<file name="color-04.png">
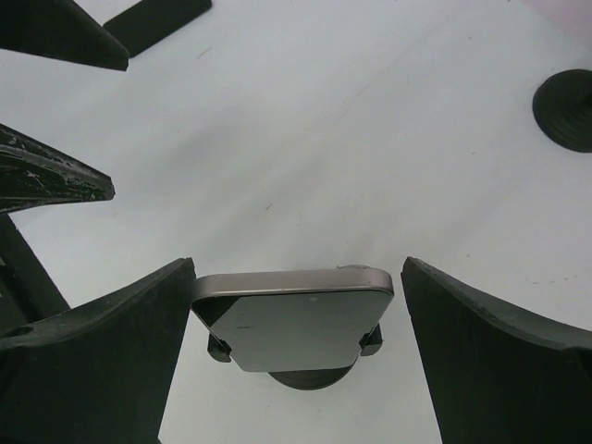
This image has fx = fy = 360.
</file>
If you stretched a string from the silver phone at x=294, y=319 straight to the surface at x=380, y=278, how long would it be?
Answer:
39 millimeters
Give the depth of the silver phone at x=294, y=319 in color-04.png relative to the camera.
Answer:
140 millimeters
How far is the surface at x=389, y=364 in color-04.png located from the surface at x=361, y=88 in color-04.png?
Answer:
332 millimeters
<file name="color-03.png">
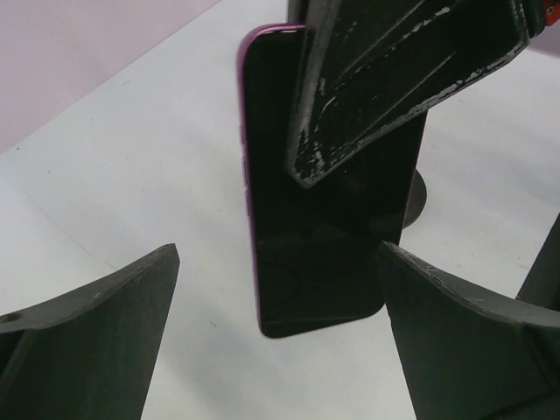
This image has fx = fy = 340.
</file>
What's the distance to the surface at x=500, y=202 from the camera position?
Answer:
425 millimeters
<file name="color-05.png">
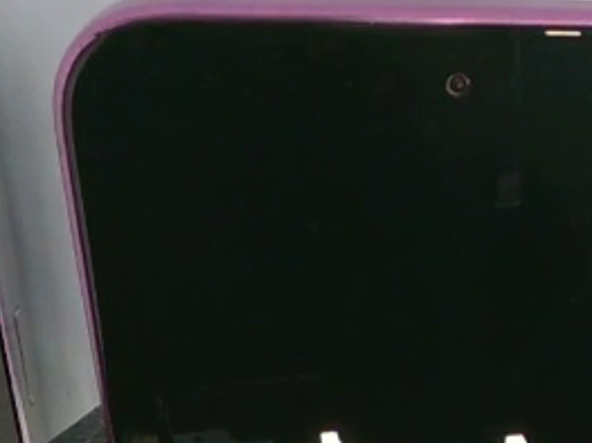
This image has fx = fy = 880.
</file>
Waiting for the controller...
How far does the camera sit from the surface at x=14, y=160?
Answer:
151 millimeters
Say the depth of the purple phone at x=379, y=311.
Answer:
113 millimeters
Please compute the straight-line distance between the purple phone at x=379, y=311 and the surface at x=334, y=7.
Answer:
38 millimeters
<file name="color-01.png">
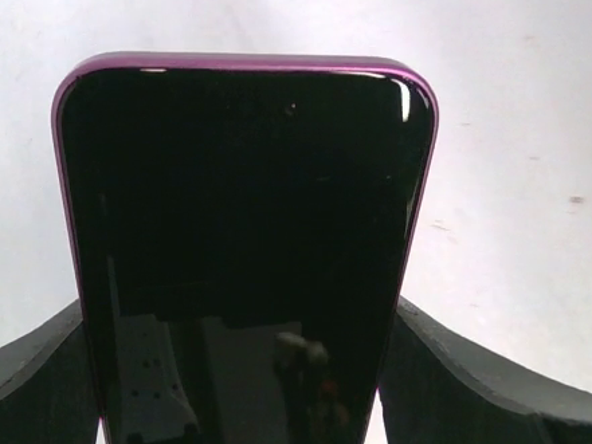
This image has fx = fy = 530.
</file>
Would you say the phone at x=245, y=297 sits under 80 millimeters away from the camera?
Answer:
no
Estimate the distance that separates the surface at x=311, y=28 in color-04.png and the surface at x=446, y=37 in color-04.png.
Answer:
183 millimeters
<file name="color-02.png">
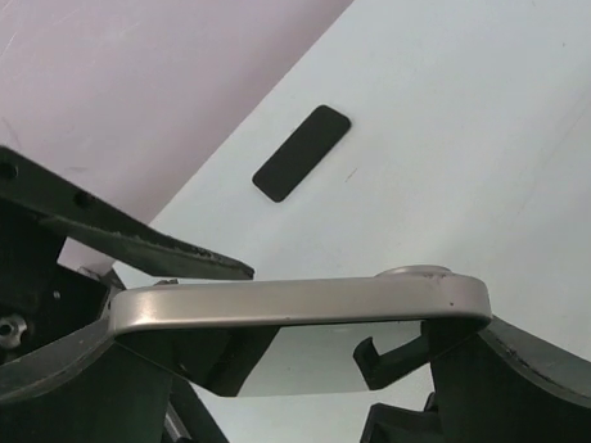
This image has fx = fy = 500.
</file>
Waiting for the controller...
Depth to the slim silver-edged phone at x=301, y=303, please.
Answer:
83 millimeters
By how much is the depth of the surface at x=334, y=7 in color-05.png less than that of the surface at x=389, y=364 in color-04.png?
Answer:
268 millimeters
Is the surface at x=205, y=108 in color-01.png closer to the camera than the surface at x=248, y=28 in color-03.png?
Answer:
yes
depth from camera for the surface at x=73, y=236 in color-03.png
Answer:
463 millimeters
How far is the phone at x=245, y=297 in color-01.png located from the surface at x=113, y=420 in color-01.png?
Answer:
46 millimeters
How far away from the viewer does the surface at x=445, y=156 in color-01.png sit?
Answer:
282 millimeters
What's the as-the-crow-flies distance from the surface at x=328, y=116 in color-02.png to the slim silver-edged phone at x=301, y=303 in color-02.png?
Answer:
629 millimeters
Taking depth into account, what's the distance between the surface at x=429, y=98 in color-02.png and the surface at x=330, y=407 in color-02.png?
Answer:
385 millimeters
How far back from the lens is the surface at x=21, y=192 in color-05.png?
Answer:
152 millimeters
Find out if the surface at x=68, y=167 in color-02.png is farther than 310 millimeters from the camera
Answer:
yes
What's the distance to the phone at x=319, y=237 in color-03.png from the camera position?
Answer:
149 millimeters
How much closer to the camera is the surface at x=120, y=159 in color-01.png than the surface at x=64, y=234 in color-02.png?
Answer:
143 millimeters
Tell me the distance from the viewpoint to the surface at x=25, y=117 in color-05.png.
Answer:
149 millimeters
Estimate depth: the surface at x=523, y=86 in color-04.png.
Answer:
459 millimeters
